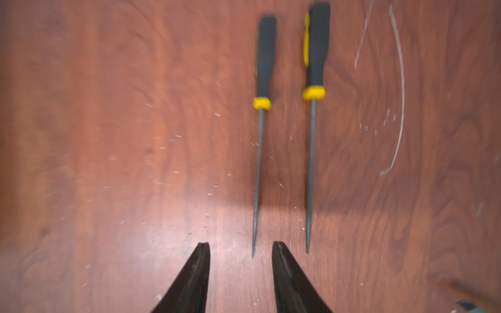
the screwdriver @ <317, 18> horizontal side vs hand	Right.
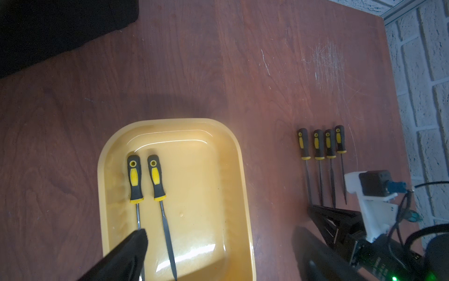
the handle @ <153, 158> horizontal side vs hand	Left.
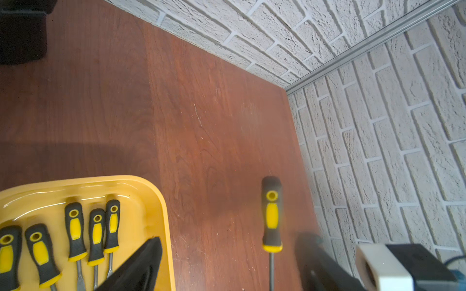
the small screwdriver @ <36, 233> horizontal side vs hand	Left.
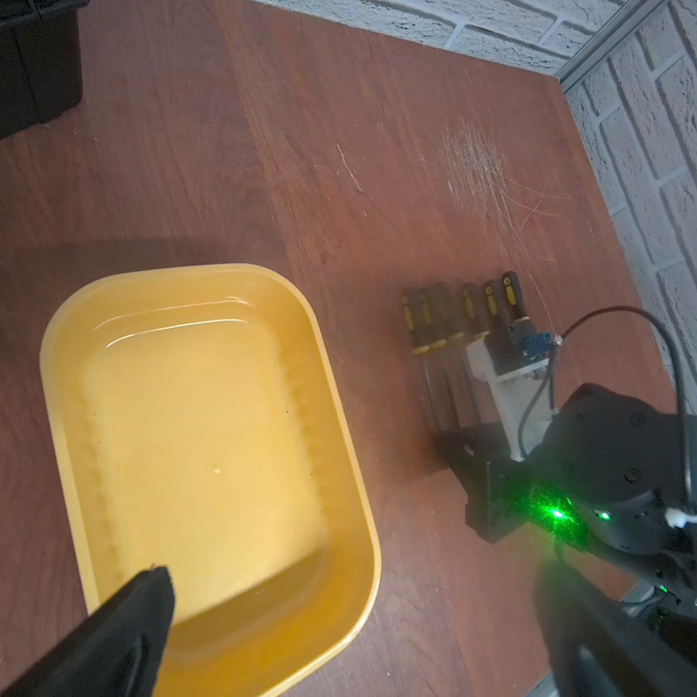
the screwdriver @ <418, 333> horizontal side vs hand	Right.
